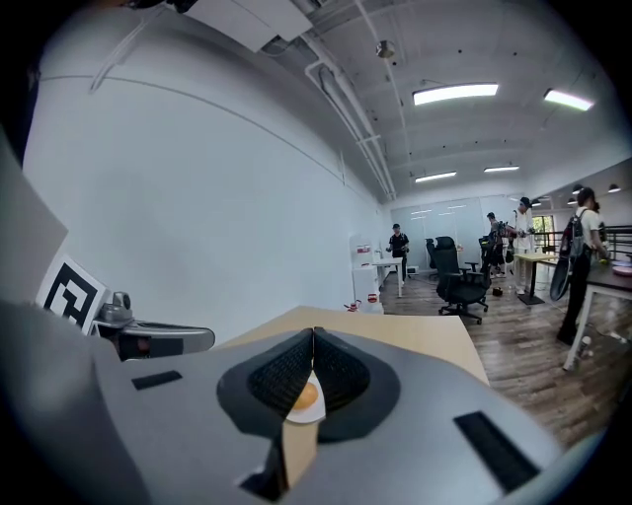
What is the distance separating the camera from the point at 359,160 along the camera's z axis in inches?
120.61

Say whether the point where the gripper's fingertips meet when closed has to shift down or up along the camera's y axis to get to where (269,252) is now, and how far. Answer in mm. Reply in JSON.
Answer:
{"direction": "up", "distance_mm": 61}

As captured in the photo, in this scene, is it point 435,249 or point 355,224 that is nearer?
point 435,249

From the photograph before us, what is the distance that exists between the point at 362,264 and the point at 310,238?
0.99 meters

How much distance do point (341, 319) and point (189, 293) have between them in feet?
2.50

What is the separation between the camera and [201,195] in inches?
22.43

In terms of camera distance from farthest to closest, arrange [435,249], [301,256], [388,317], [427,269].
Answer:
1. [427,269]
2. [435,249]
3. [301,256]
4. [388,317]

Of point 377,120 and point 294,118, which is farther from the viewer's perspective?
point 377,120

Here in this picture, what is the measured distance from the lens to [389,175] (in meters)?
2.97

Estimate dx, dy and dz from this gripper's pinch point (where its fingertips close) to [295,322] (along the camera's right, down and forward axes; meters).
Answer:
(-0.109, 0.345, 0.708)

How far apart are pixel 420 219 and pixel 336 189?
3.77 m

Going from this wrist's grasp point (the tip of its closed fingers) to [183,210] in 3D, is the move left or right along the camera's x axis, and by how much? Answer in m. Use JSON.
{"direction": "left", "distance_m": 0.558}

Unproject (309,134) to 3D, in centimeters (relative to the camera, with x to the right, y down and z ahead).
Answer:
(-6.8, -130.1, 138.5)

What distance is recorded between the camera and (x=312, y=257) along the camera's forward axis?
4.159 feet

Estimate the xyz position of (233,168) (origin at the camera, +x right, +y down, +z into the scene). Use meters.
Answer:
(-0.456, -0.473, 0.703)

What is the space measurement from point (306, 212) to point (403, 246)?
11.217 feet

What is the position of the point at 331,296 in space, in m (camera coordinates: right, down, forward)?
(0.157, 0.440, 1.482)

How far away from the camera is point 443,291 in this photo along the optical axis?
145.2 cm

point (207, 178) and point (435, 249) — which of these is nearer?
point (207, 178)

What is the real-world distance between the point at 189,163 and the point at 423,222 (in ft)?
17.37

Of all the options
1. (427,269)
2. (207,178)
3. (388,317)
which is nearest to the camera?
(207,178)

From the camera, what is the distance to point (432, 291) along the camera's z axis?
8.751 ft

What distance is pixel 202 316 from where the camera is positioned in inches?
21.35

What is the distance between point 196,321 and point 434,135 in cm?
494.2

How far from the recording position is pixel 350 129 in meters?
1.60

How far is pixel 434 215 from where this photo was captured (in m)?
3.80

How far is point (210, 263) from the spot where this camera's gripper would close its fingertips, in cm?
68.4
